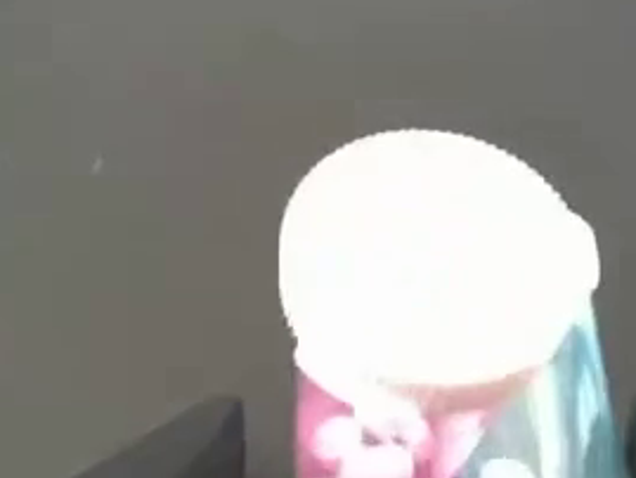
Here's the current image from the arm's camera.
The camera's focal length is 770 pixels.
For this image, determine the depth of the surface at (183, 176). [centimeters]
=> About 16.3 centimeters.
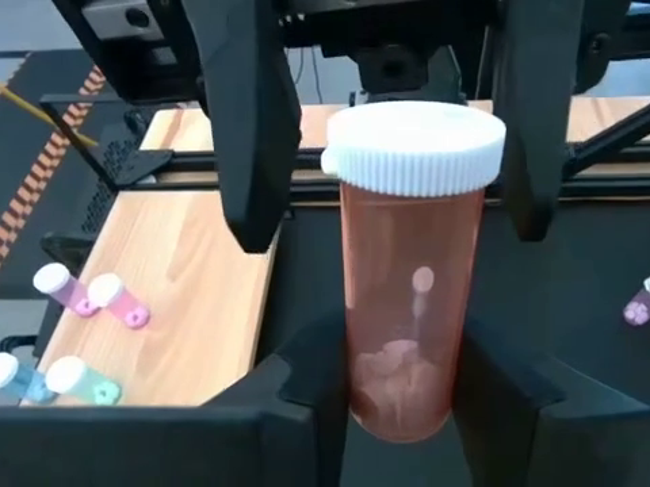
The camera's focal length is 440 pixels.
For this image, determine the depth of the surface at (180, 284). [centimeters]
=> About 44.6 centimeters.
